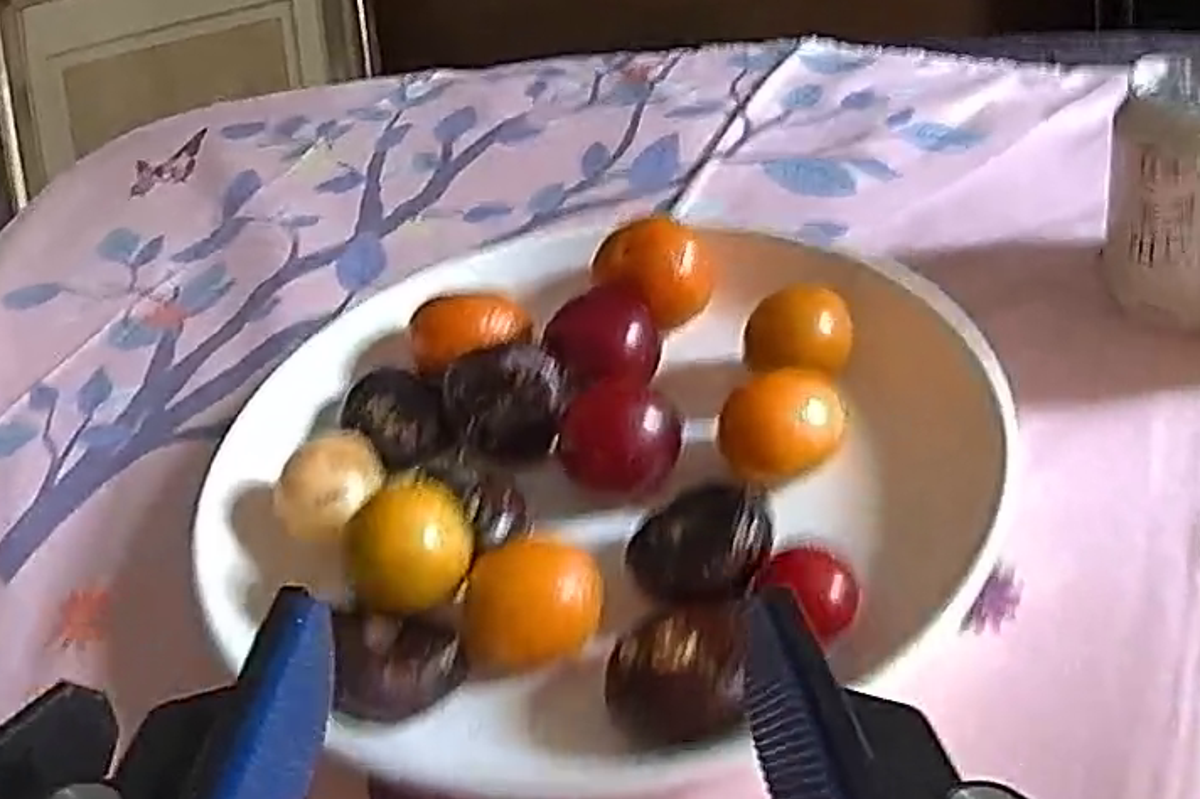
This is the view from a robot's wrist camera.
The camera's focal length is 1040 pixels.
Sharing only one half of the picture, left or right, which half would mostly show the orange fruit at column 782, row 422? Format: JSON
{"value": "right"}
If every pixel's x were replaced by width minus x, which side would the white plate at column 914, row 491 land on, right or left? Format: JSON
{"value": "left"}
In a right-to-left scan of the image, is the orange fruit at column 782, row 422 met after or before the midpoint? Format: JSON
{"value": "before"}
